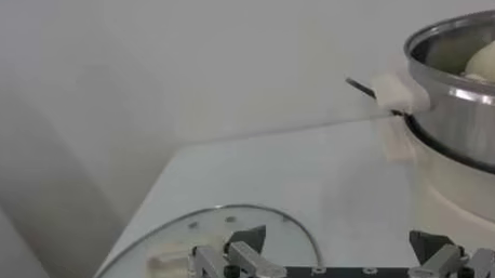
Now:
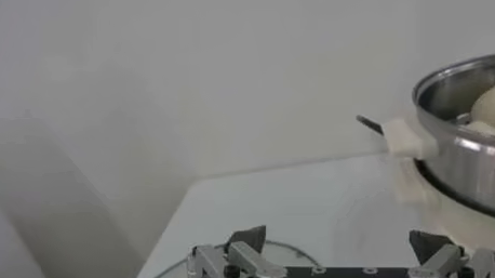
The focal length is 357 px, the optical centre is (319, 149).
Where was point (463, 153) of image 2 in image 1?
[456, 104]
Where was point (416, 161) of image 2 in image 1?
[406, 118]
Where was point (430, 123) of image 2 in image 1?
[423, 76]
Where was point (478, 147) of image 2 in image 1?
[473, 97]
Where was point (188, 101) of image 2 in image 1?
[171, 62]
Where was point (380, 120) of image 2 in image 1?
[372, 85]
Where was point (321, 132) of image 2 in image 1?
[310, 97]
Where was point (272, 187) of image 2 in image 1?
[260, 153]
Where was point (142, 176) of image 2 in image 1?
[124, 142]
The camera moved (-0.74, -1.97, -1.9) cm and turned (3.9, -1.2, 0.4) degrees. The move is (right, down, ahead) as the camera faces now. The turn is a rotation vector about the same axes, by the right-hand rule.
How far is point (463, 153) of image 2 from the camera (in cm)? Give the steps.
In image 1: (456, 104)
Lens distortion: small
Corrected for the turn = (456, 104) rotated by (-3.9, 1.2, -0.4) degrees = (464, 127)
Shift in y = 127 - 153 = -26 px
Pixels from centre = 127 - 149 = -22 px
Depth = (focal length · move down - pixels from centre · move ahead) / shift = (357 · (-1.97) - (-22) · (-1.9)) / (-26) = (-703.29 - 41.8) / (-26) = -745.09 / (-26) = 28.7 cm
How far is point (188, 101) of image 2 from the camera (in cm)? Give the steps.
In image 1: (171, 62)
Lens distortion: small
Corrected for the turn = (171, 62) rotated by (-3.9, 1.2, -0.4) degrees = (181, 89)
Shift in y = 89 - 101 = -12 px
Pixels from centre = 89 - 149 = -60 px
Depth = (focal length · move down - pixels from centre · move ahead) / shift = (357 · (-1.97) - (-60) · (-1.9)) / (-12) = (-703.29 - 114) / (-12) = -817.29 / (-12) = 68.1 cm
